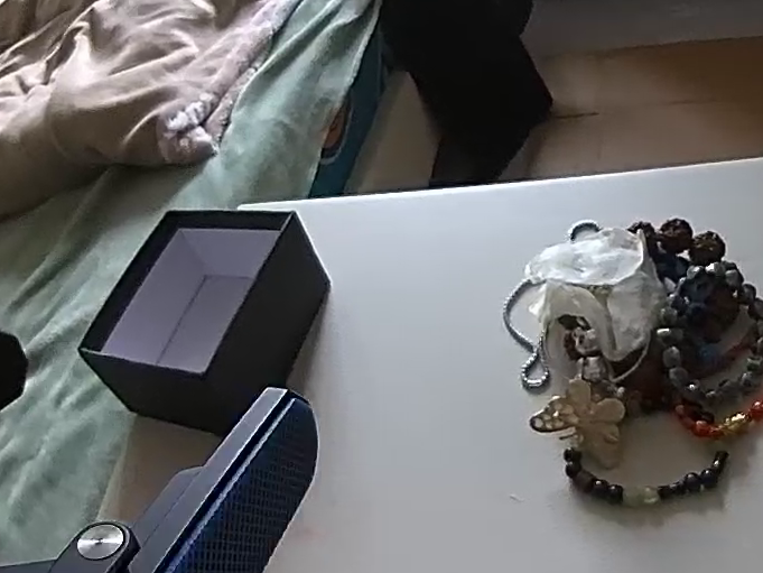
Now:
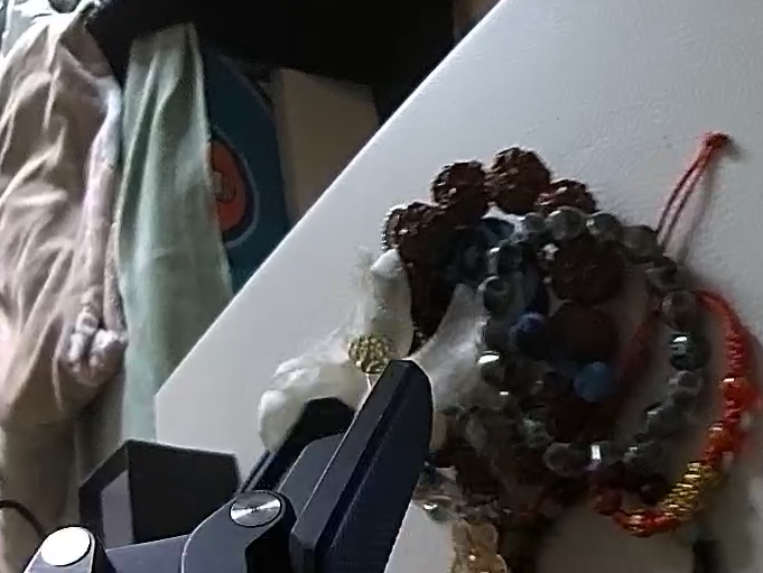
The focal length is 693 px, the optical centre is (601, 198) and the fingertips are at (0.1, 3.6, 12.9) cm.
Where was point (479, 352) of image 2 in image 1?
[665, 306]
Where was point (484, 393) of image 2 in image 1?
[658, 324]
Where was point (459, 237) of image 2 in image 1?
[657, 255]
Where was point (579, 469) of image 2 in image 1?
[683, 386]
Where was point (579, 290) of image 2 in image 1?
[720, 311]
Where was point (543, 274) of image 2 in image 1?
[714, 292]
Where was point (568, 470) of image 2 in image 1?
[679, 383]
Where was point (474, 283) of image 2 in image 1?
[664, 278]
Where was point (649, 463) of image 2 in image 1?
[712, 404]
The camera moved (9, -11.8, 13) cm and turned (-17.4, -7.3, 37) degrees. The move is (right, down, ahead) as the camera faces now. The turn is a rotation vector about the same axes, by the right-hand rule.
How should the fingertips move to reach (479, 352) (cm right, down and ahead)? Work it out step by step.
Same point in image 1: (665, 306)
Lens distortion: small
Without the rotation = (665, 306) rotated by (17.4, 7.3, -37) degrees = (738, 17)
Shift in y = 17 - 352 = -335 px
Pixels from centre = 17 - 198 = -181 px
Depth = (focal length * move down - pixels from centre * move ahead) / shift = (693 * (-11.8) - (-181) * 13) / (-335) = (-8177.4 - (-2353)) / (-335) = -5824.4 / (-335) = 17.4 cm
Right of the camera = (x - centre x) * depth / focal length = (479 - 601) * 17.4 / 693 = -3.1 cm
Down from the camera = (y - centre y) * depth / focal length = (352 - 198) * 17.4 / 693 = 3.9 cm
Offset = (right, down, depth) - fingertips = (-3.1, 3.9, 17.4) - (0.1, 3.6, 12.9) = (-3.2, 0.3, 4.5) cm
Would the fingertips close on that exact spot? no
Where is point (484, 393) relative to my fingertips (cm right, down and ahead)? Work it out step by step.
Same point in image 1: (658, 324)
Lens distortion: small
Without the rotation = (658, 324) rotated by (17.4, 7.3, -37) degrees = (742, 37)
Shift in y = 37 - 393 = -356 px
Pixels from centre = 37 - 198 = -161 px
Depth = (focal length * move down - pixels from centre * move ahead) / shift = (693 * (-11.8) - (-161) * 13) / (-356) = (-8177.4 - (-2093)) / (-356) = -6084.4 / (-356) = 17.1 cm
Right of the camera ≈ -3.0 cm
Down from the camera ≈ 5.0 cm
Offset = (right, down, depth) - fingertips = (-3.0, 5.0, 17.1) - (0.1, 3.6, 12.9) = (-3.1, 1.4, 4.2) cm
Would the fingertips close on that exact spot? no
